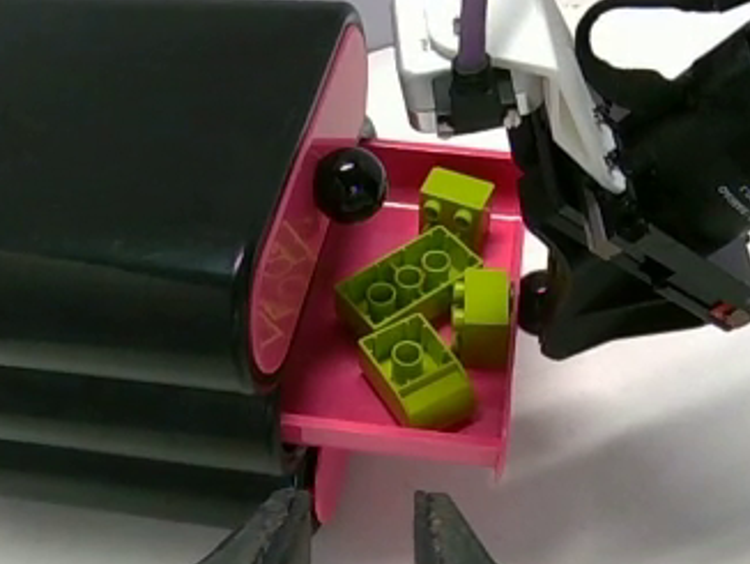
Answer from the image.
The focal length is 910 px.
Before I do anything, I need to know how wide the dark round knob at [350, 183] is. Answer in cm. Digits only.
2.8

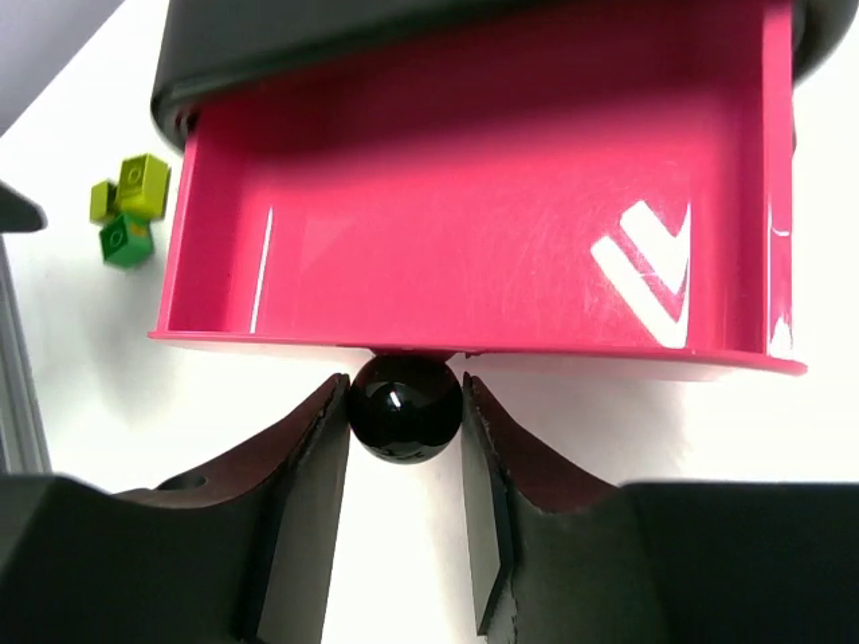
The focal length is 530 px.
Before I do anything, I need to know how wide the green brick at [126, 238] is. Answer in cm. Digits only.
4.2

